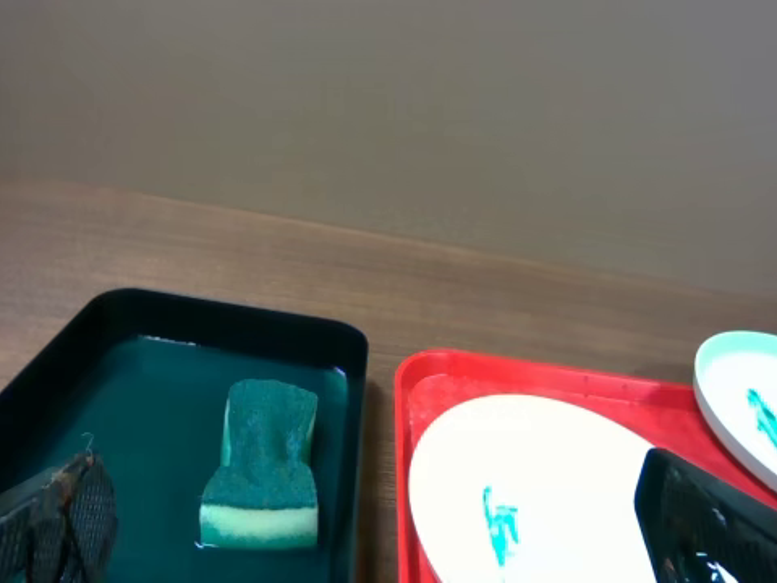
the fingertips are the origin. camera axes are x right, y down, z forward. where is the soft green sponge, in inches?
(-2.1, 2.7, 5.8)
